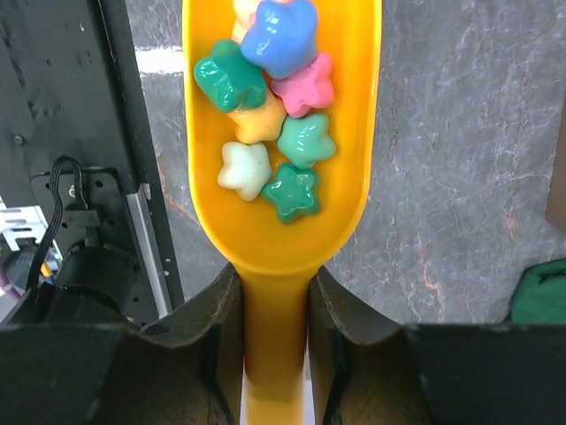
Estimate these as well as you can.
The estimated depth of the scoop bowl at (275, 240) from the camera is 116 mm.
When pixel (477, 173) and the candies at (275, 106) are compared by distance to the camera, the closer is the candies at (275, 106).
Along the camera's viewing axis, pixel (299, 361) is 122 mm out.
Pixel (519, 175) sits 349 mm from the camera.
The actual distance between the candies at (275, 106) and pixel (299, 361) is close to 88 mm.
